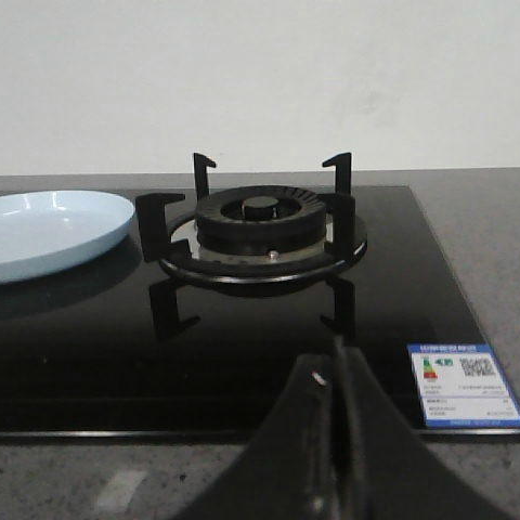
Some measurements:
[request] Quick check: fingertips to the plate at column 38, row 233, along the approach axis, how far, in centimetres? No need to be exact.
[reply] 35 centimetres
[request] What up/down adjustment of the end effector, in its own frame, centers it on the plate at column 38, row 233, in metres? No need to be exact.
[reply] 0.08 metres down
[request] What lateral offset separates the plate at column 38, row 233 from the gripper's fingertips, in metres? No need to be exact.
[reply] 0.25 metres left
